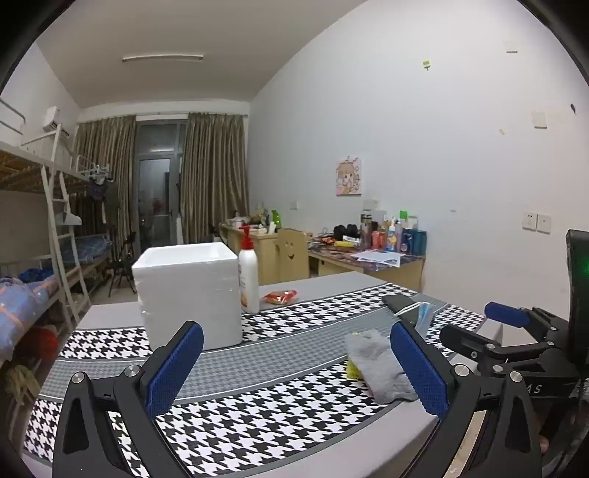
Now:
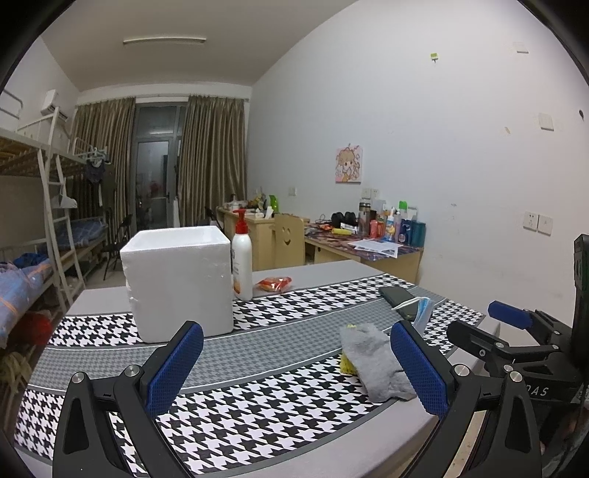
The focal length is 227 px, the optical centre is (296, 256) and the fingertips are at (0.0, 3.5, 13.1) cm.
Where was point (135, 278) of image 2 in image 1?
[147, 293]
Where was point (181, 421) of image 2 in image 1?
[194, 427]
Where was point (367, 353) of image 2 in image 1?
[371, 358]
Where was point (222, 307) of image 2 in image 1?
[231, 319]
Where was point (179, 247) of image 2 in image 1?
[189, 263]
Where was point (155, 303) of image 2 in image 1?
[167, 317]
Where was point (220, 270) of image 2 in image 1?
[228, 284]
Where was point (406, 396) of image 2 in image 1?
[411, 396]
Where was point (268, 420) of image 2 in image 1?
[279, 423]
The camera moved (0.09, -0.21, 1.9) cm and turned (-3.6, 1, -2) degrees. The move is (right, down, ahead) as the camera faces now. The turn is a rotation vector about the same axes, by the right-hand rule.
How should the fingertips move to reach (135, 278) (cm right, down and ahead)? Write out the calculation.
In image 1: (147, 293)
Lens distortion: too large to triangulate
Depth by eye ≈ 26.8 cm
Right of the camera ≈ -23.3 cm
Down from the camera ≈ 3.2 cm
Offset = (right, down, depth) - fingertips = (-23.3, 3.2, 26.8) - (0.0, 3.5, 13.1) = (-23.3, -0.3, 13.7) cm
Between the fingers? no
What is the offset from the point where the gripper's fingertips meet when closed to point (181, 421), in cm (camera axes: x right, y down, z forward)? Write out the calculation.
In image 1: (194, 427)
Lens distortion: large, but it has little effect on this depth
With the camera's turn undone = (194, 427) rotated by (3.6, -1, 2) degrees = (188, 403)
Disparity in y = 403 - 421 = -18 px
Pixels from centre = 403 - 256 = 147 px
Depth = (focal length × move down - pixels from centre × move ahead) / disparity = (227 × (-0.21) - 147 × 1.9) / (-18) = (-47.67 - 279.3) / (-18) = -326.97 / (-18) = 18.2 cm
Right of the camera ≈ -13.1 cm
Down from the camera ≈ 18.8 cm
Offset = (right, down, depth) - fingertips = (-13.1, 18.8, 18.2) - (0.0, 3.5, 13.1) = (-13.1, 15.3, 5.1) cm
Between the fingers? no
